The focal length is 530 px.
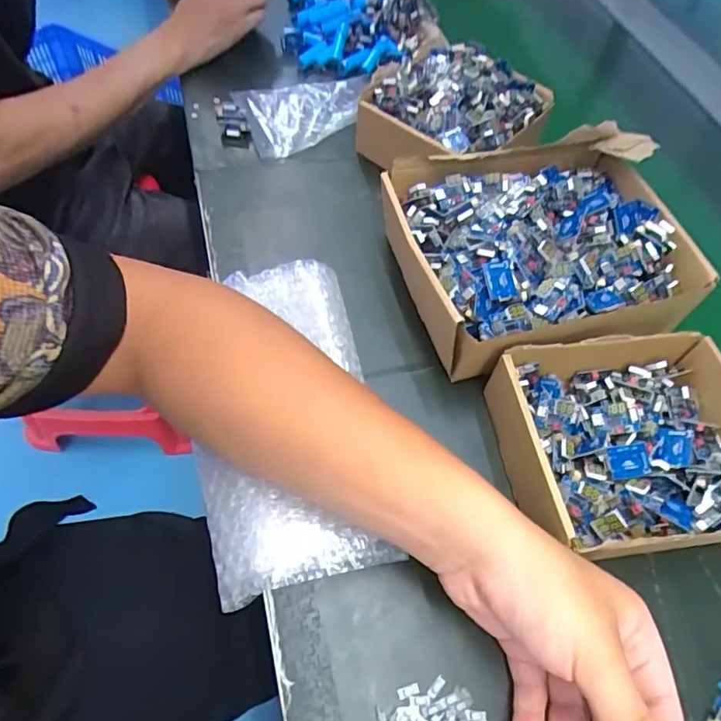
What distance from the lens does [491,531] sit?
268 millimetres

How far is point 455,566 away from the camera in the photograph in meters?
0.279

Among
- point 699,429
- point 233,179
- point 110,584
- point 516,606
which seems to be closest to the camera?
point 516,606

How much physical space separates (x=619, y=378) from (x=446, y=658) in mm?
235

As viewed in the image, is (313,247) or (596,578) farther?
(313,247)

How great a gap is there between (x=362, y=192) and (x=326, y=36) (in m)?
0.299

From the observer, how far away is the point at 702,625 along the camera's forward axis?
0.332m

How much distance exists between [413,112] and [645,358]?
315 mm

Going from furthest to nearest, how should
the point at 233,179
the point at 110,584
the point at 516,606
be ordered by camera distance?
the point at 233,179 > the point at 110,584 > the point at 516,606

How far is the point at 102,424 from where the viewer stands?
111.3 cm

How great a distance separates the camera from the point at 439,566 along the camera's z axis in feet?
0.943

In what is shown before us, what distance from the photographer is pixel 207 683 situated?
472 mm

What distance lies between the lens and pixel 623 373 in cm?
40.3

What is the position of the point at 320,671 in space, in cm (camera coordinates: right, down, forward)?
(-2.3, 17.8, 30.2)

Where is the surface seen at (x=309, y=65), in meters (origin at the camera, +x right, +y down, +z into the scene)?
(-0.064, -0.372, 0.679)

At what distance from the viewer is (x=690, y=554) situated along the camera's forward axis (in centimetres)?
35.5

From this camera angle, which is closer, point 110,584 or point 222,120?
point 110,584

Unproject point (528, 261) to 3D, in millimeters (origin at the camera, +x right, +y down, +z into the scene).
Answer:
(124, -73, 394)

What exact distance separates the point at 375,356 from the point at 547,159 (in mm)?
244

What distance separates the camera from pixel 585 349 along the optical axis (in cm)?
38.8

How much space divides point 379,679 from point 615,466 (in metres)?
0.202

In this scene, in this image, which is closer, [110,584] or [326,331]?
[326,331]

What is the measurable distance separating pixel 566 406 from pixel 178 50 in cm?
57.3
